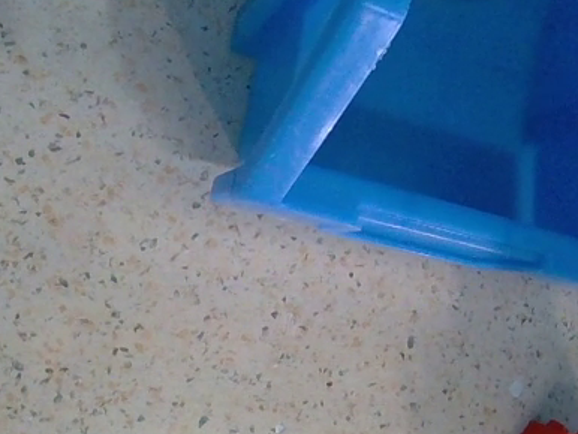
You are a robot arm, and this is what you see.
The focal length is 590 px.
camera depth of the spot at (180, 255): 8.4 inches
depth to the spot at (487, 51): 10.5 inches
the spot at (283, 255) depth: 9.0 inches
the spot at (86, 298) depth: 7.9 inches
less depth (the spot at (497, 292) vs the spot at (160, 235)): The spot at (160, 235)
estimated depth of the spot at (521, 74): 10.7 inches
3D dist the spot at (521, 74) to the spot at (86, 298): 8.3 inches
